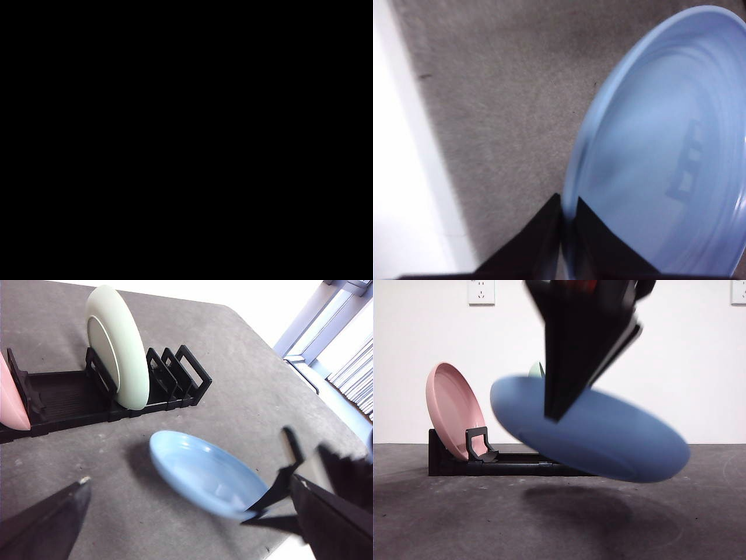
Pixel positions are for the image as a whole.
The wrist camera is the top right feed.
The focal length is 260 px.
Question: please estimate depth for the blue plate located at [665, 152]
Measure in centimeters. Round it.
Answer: Roughly 17 cm from the viewpoint.

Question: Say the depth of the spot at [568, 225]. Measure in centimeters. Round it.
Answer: Maybe 10 cm.

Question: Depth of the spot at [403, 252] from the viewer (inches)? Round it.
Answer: 8 in or so.

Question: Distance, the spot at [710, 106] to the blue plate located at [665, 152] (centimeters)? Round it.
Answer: 5 cm or so.

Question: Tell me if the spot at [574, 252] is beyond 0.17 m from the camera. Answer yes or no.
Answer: No

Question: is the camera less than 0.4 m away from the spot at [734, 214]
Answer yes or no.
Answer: Yes

